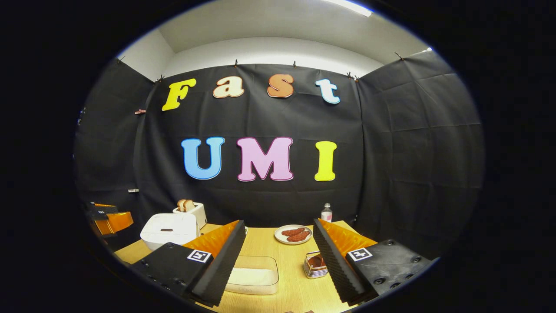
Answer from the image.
* **the small bottle located at (326, 214) z distance from camera:** 66.0 cm.
* **estimated 3D distance, the point at (347, 68) to the small bottle located at (326, 214):** 176.0 cm.
* **depth reading for the point at (325, 58):** 113.2 cm.
* **the point at (347, 68)/the point at (243, 99) farther from lens:** The point at (347, 68).
* **camera range to the point at (348, 74):** 115.1 cm.
* **the point at (332, 122) depth (from camera):** 99.1 cm.
* **the point at (185, 88) camera distance:** 77.1 cm.
